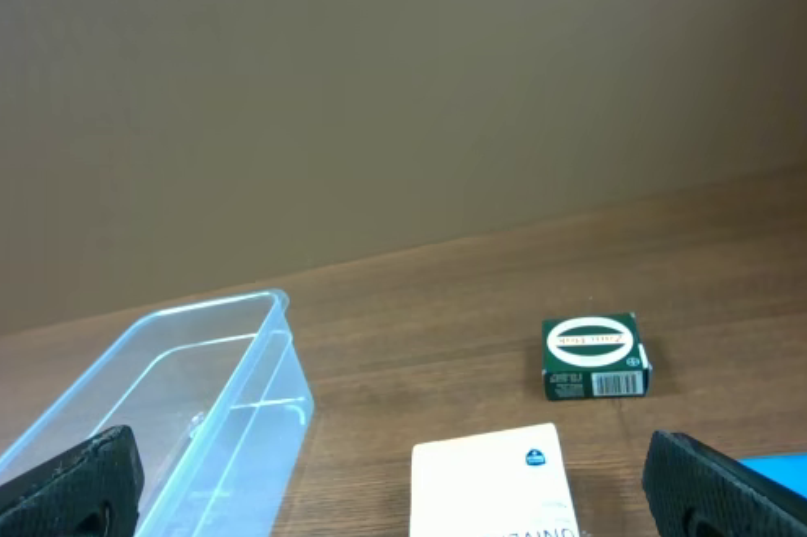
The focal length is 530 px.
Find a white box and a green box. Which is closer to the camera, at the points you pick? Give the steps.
White box: at (493, 495), depth ~ 25.5 cm
Green box: at (593, 357), depth ~ 35.1 cm
Depths: 25.5 < 35.1
Closer: white box
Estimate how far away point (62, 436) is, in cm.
32.3
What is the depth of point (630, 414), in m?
0.33
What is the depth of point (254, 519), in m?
0.31
